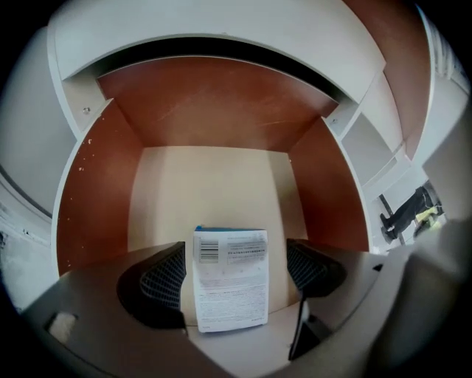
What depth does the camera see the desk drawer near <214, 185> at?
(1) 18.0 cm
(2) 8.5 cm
(1) 18.0 cm
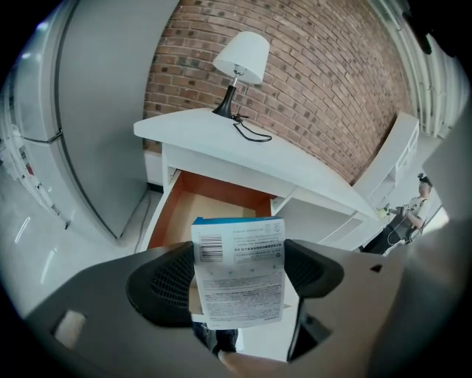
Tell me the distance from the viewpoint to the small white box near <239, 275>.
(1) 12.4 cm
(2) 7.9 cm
(2) 7.9 cm
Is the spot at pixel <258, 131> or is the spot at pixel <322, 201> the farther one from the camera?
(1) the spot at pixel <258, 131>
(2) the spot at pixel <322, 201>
(1) the spot at pixel <258, 131>
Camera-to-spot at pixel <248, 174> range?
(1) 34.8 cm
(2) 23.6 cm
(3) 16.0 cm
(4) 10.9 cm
(2) 23.6 cm
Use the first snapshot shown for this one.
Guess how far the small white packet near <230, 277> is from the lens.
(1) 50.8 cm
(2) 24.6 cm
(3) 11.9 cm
(3) 11.9 cm
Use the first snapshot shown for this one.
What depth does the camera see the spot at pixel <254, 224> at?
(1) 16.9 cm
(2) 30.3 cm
(1) 16.9 cm
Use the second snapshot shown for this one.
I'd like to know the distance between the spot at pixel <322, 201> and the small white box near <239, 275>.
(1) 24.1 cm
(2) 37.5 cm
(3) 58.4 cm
(2) 37.5 cm
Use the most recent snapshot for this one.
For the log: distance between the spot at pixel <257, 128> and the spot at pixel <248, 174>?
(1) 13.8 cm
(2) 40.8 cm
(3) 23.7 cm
(2) 40.8 cm
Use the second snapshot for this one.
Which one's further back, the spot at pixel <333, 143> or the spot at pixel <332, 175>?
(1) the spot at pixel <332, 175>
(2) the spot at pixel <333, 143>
(2) the spot at pixel <333, 143>
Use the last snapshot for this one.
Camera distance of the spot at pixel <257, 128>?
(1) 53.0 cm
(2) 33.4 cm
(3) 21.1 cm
(1) 53.0 cm
